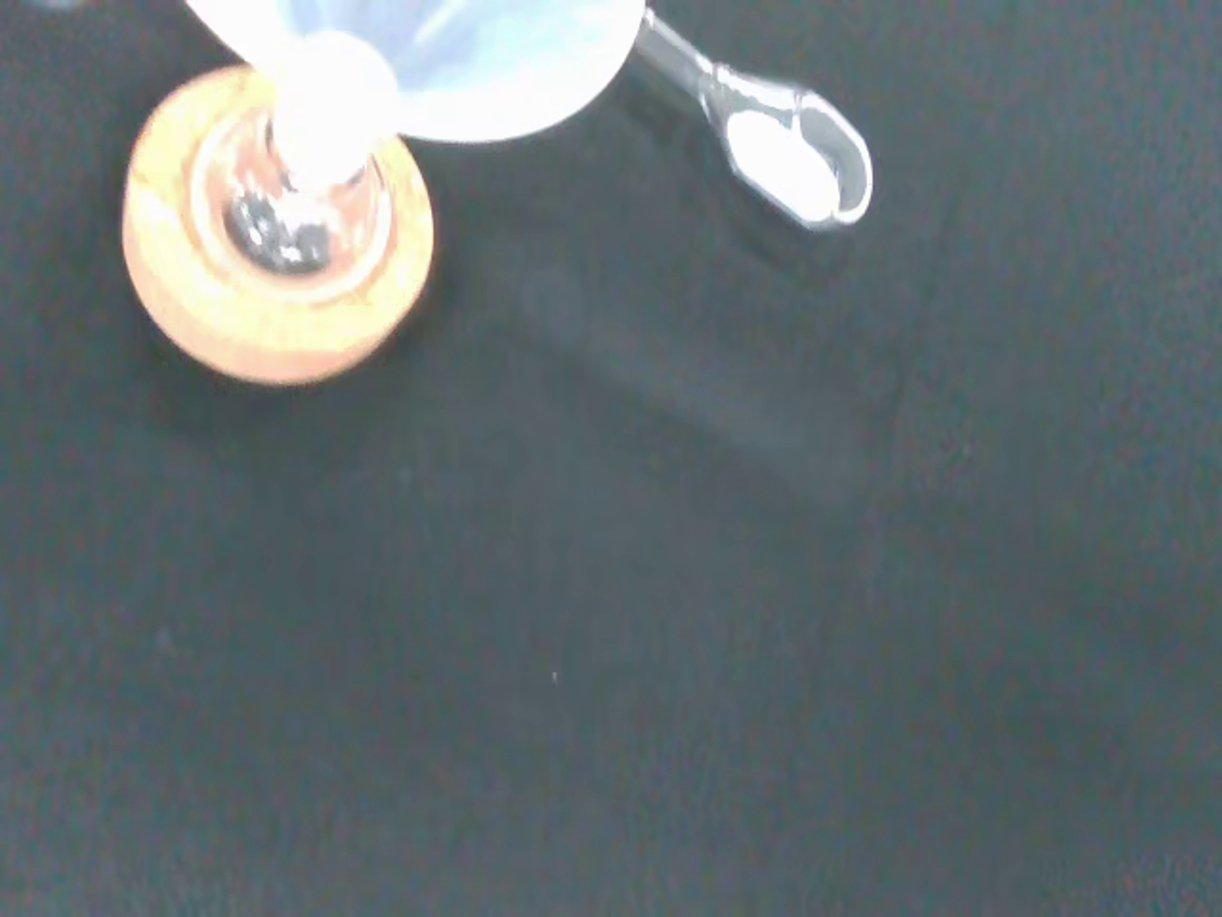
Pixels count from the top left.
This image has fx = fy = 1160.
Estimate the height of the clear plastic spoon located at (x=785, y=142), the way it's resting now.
0.019 m

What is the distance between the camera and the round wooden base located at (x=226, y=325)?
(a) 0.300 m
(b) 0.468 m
a

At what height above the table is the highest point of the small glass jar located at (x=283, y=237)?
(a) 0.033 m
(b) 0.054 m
b

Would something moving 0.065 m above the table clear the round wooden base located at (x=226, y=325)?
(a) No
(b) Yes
b

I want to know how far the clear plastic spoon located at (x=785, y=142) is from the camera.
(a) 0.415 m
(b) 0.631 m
a

